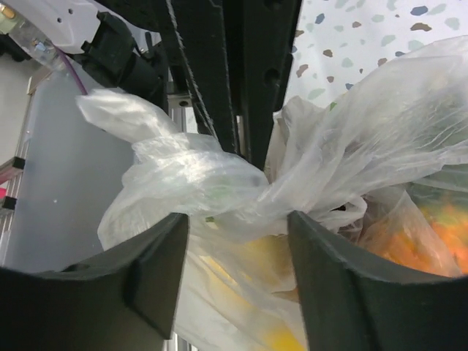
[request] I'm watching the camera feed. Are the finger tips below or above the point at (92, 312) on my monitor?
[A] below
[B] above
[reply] [B]
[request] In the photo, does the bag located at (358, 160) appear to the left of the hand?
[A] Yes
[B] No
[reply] [B]
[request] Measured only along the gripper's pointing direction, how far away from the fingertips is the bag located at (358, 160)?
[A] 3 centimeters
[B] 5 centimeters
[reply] [A]
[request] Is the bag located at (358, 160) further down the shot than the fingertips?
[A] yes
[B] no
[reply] [B]
